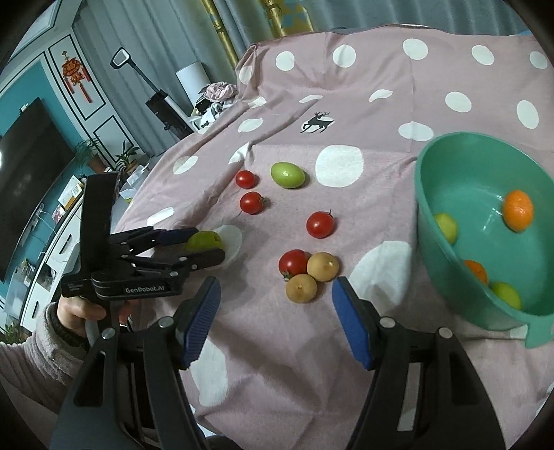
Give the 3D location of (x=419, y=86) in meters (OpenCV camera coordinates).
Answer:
(0.334, -0.333, 0.339)

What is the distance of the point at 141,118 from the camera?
162.3 cm

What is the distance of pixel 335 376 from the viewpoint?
0.110 metres

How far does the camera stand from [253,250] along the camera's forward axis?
245 mm

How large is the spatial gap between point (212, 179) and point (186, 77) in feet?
3.358

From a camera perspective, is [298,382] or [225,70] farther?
[225,70]

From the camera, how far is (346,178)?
0.268 m

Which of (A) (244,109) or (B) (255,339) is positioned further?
(A) (244,109)

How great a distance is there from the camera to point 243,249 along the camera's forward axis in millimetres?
252

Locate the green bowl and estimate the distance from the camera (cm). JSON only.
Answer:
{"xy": [429, 211], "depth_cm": 11.4}

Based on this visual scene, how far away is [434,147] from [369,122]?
8.79 inches

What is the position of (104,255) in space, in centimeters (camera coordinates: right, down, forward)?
(-14.3, 2.4, 13.1)

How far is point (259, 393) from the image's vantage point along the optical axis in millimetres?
113

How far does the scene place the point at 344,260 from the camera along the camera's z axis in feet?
0.632

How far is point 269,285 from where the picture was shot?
208mm

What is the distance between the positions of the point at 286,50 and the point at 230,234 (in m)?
0.598

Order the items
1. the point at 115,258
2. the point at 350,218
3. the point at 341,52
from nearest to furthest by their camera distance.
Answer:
the point at 115,258 < the point at 350,218 < the point at 341,52

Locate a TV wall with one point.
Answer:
(28, 166)

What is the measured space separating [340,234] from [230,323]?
5.66 inches
